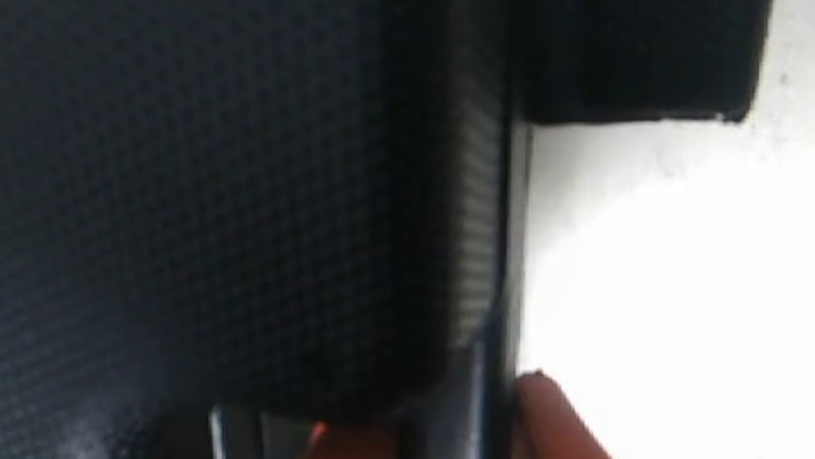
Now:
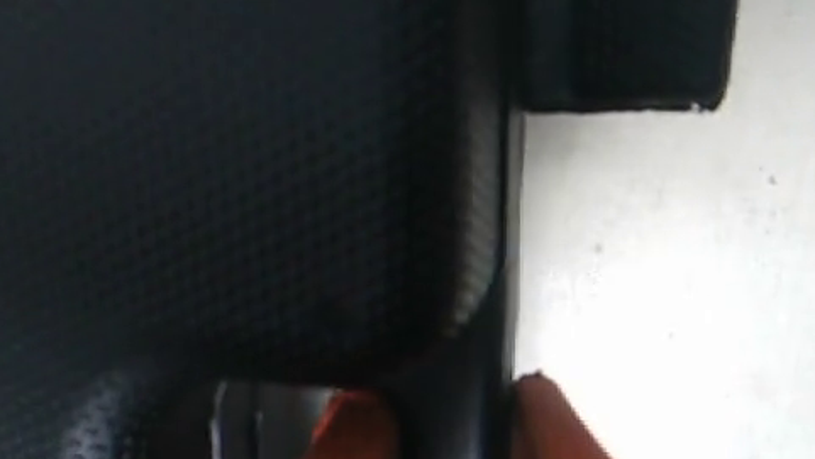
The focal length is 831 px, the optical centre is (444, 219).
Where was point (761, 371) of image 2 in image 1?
out of view
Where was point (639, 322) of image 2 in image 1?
out of view
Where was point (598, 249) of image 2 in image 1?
[783, 82]
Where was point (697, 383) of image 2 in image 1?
out of view
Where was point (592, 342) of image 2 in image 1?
[779, 199]
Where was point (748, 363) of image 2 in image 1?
out of view
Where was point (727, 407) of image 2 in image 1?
out of view
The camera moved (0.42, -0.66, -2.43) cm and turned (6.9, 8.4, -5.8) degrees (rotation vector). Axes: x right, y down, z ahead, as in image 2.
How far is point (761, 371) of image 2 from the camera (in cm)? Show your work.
In image 1: out of view, so can't triangulate
Estimated depth: about 17.0 cm
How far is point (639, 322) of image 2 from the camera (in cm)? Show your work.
In image 1: out of view, so can't triangulate
Estimated depth: about 17.0 cm
